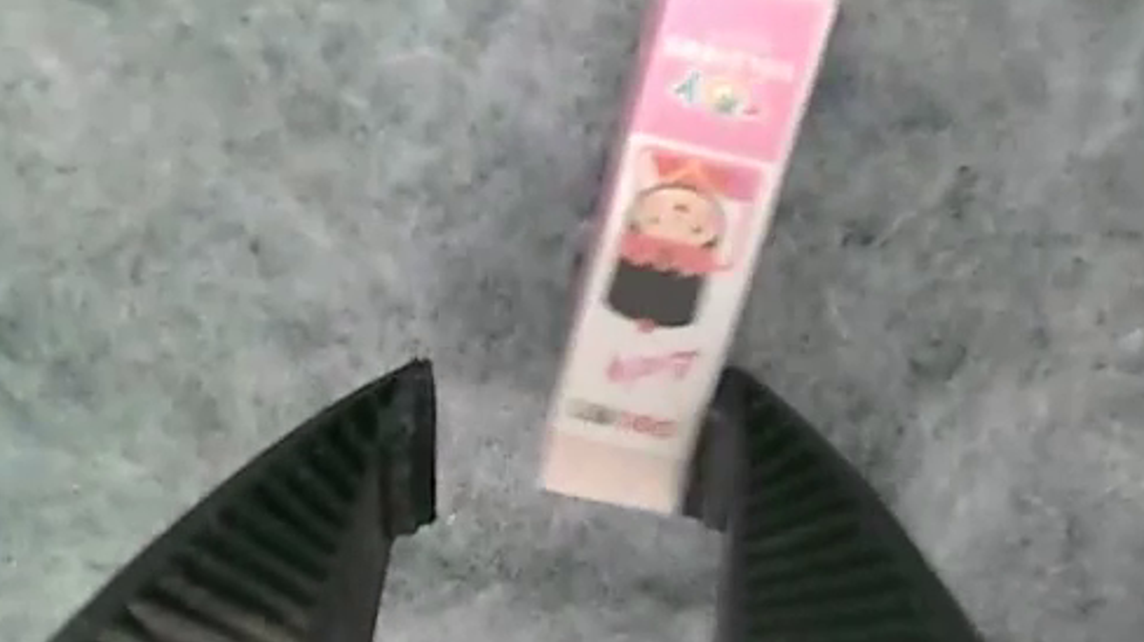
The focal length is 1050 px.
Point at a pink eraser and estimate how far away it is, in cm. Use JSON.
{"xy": [734, 33], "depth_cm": 10.5}
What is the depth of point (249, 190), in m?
0.121
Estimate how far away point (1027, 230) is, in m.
0.124
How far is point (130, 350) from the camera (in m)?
0.127
